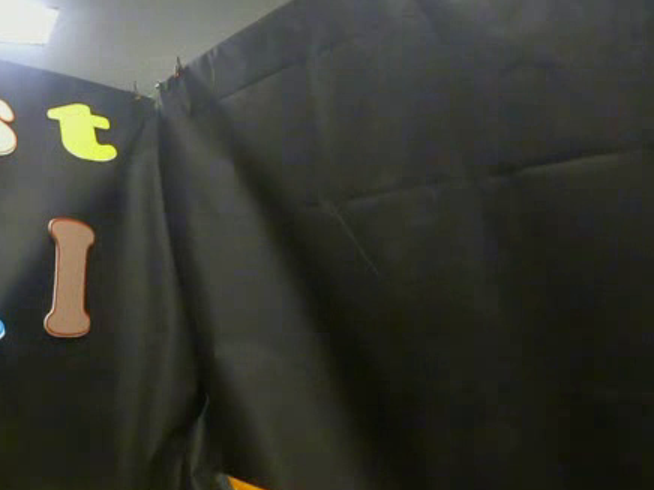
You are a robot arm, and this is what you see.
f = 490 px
Q: Estimate how far the black curtain at pixel (450,258) lies from the surface at (53,468) in the physical scene.
A: roughly 99.2 cm
Q: If I'm looking through this camera, how far away is the black curtain at pixel (450,258)?
A: roughly 82.2 cm
Q: distance from camera to the surface at (252,346)?
A: roughly 105.6 cm
Q: how far away is the surface at (53,468) from the camera in this shot
A: roughly 86.6 cm
